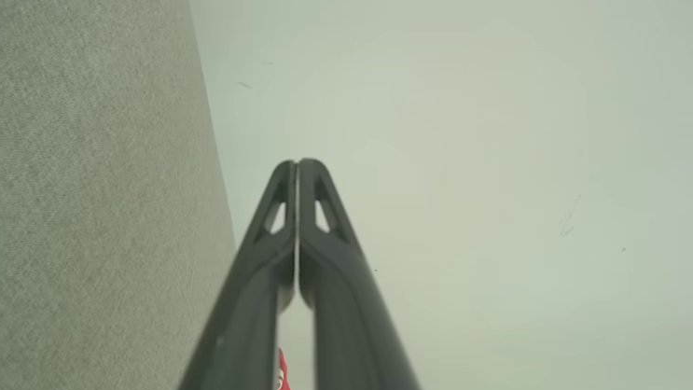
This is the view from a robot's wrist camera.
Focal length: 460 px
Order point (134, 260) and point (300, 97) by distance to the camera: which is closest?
point (134, 260)
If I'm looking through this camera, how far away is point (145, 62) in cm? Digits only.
32.8
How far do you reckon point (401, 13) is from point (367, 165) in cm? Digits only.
21.2
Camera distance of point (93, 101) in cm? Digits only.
24.2
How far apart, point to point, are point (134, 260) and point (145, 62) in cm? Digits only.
15.1
